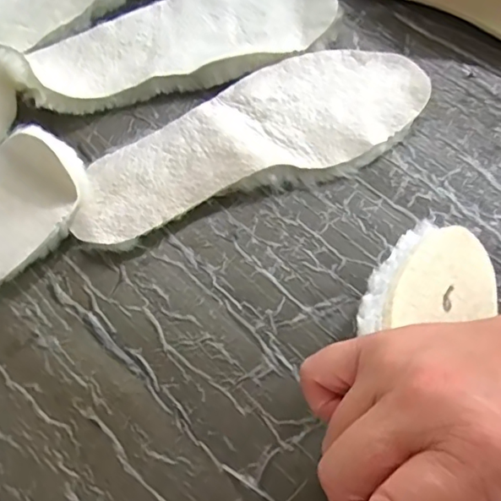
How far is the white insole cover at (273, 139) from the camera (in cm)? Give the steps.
Edges: (80, 207), (431, 87)
True size: about 26.5 cm
Size in pixels = sqrt((431 - 80)^2 + (207 - 87)^2) = 371 px
Focal length: about 530 px
Distance from the camera = focal length * true size / size in pixels = 530 * 26.5 / 371 = 37.9 cm
